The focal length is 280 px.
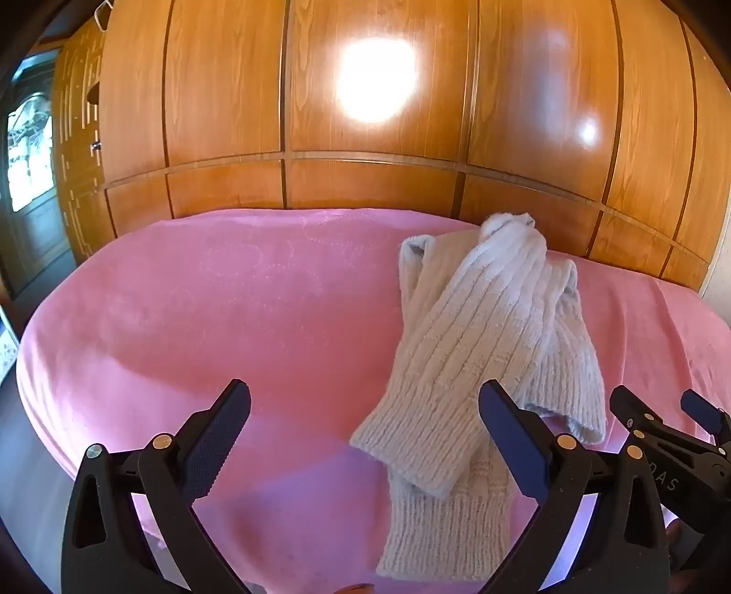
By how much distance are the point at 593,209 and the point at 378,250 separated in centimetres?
55.1

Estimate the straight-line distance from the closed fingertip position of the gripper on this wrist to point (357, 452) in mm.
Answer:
63

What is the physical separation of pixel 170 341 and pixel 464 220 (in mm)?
553

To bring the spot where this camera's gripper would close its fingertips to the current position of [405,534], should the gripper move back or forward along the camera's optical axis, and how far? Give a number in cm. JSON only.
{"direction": "back", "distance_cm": 2.1}

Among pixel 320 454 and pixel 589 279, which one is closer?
pixel 320 454

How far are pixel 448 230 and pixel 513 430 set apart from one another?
452 millimetres

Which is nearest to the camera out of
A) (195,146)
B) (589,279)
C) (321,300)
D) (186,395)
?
(186,395)

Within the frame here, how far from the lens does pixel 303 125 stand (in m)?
0.446

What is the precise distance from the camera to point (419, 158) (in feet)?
1.602

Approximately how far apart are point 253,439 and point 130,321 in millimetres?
223

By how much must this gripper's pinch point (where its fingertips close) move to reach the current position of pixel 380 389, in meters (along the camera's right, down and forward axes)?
(0.011, 0.026, 0.069)

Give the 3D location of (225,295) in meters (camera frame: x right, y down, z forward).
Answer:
(-0.156, -0.011, 0.288)

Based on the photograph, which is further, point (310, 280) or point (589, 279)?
point (589, 279)

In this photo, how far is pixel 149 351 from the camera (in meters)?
0.209

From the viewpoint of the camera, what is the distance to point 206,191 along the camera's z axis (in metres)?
0.523

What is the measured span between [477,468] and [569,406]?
0.072 m

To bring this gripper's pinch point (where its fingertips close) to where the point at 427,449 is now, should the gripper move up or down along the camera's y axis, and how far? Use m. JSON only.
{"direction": "down", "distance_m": 0.043}

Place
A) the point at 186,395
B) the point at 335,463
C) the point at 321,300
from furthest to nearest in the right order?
the point at 321,300
the point at 186,395
the point at 335,463

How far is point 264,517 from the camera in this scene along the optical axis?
0.117 m

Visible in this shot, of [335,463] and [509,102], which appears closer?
[335,463]

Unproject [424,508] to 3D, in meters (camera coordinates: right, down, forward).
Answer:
(0.031, 0.109, 0.120)

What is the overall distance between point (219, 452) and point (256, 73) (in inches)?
23.49

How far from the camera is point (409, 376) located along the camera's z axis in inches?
6.86

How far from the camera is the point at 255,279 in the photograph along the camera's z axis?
1.038 ft

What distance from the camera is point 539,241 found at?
353 millimetres

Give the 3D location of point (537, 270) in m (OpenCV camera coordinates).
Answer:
(0.201, -0.041, 0.287)

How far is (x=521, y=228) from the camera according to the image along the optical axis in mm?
346
